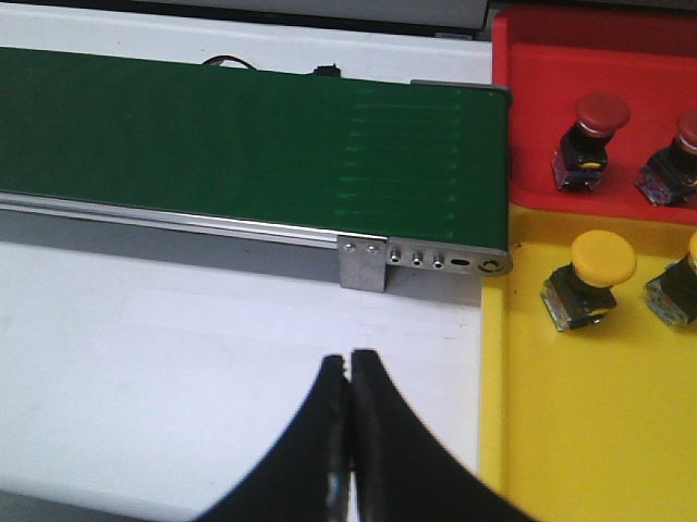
If the camera pans steadily, which direction, right or left, keeps the yellow button @ (603,258) in view the longest?
right
Which of the red button @ (601,111) or the yellow button @ (603,258) leaves more empty space between itself and the top of the image?
the yellow button
For a person standing where the camera is and facing the same way, which hand, left or right, is farther from the red button @ (601,111)?
left
